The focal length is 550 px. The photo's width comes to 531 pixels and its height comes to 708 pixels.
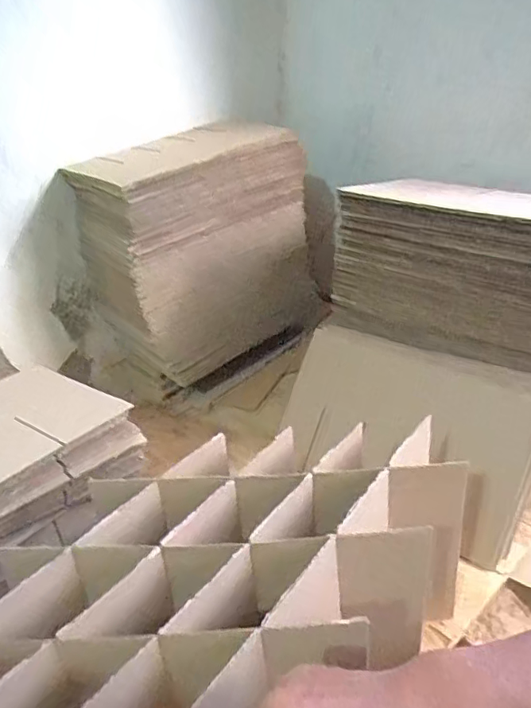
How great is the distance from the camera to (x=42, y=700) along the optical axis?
0.36 m

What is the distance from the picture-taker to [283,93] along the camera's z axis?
1136 millimetres

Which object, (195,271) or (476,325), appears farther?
(195,271)

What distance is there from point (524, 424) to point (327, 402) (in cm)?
28.0

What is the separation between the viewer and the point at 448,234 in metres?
0.65

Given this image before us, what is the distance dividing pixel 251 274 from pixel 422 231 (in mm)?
384

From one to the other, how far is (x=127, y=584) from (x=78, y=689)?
0.231ft

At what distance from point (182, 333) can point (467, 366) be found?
1.505ft

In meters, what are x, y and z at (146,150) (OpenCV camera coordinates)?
(-0.206, -0.352, 0.948)

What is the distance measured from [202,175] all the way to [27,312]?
37.5 centimetres

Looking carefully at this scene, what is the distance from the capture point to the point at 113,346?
3.358ft

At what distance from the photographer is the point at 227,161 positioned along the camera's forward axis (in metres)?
0.84

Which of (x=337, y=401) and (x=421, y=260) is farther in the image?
(x=337, y=401)

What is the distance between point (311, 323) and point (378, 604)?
2.292 ft

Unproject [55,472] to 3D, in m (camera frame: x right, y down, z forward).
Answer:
(-0.216, 0.122, 0.562)

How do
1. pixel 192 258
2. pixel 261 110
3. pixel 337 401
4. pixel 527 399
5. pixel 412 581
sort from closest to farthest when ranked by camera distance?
pixel 412 581, pixel 527 399, pixel 337 401, pixel 192 258, pixel 261 110

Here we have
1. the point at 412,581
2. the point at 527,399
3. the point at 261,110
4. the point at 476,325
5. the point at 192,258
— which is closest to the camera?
the point at 412,581

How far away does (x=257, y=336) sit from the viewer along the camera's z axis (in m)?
1.04

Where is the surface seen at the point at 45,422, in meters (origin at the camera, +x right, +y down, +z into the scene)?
(-0.241, 0.075, 0.599)

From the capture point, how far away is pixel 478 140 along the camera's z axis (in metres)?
0.92

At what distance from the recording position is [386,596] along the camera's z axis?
0.44 meters

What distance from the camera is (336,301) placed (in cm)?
81.8

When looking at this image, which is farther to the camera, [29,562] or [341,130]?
[341,130]
